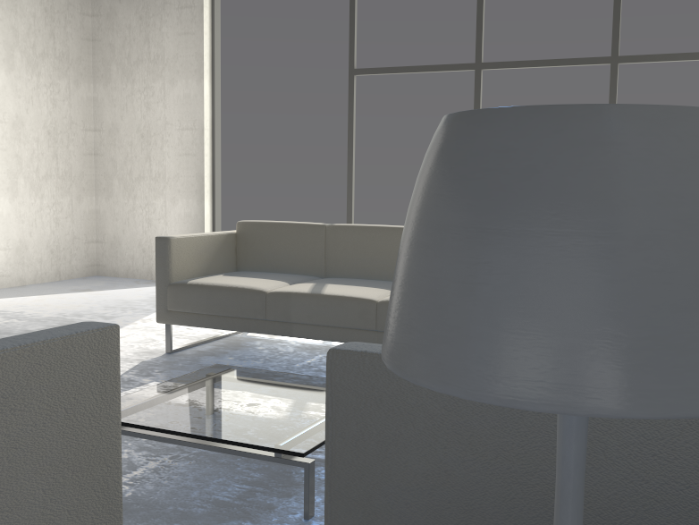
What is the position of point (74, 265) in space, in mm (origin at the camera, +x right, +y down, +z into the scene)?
(-2424, 24, 7056)

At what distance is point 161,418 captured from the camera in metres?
2.29

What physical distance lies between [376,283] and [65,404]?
2.59 metres

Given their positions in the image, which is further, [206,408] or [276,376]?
[276,376]

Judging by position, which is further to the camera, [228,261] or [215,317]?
[228,261]

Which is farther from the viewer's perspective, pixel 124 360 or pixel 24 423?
pixel 124 360

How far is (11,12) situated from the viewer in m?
6.31

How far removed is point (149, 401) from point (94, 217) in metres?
5.14

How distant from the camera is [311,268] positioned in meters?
4.30

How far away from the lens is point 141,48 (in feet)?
22.5

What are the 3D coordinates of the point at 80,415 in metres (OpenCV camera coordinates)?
(-0.49, 0.28, 1.45)

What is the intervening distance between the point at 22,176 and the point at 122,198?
0.88 metres

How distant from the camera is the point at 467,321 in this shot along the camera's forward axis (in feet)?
1.90

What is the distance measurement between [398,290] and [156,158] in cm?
653

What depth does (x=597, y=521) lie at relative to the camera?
1.17 meters

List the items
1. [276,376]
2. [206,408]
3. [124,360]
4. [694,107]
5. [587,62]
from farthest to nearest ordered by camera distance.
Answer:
1. [587,62]
2. [124,360]
3. [276,376]
4. [206,408]
5. [694,107]

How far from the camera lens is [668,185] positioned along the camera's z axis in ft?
1.78

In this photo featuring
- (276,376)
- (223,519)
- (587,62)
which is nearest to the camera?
(223,519)

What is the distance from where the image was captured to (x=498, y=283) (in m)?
0.57

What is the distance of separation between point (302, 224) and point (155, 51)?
3.27 meters

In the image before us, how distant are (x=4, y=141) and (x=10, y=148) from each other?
68 millimetres

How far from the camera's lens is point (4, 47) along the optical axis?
6.27 m

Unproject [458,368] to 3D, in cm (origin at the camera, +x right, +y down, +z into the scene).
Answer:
(8, 8, 58)
